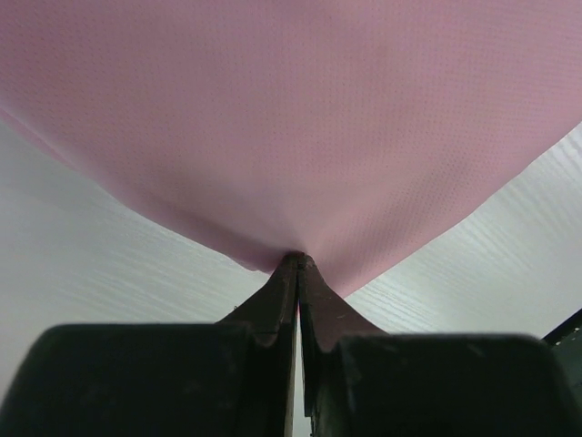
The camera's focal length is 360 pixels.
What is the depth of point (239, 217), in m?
0.144
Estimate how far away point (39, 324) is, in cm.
16.7
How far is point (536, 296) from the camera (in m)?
0.230
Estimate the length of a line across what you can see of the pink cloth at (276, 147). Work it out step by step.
Physical size ≈ 20.7 cm
Edges: (43, 147), (547, 147)
Size in the image = 547 - 43 = 504 px
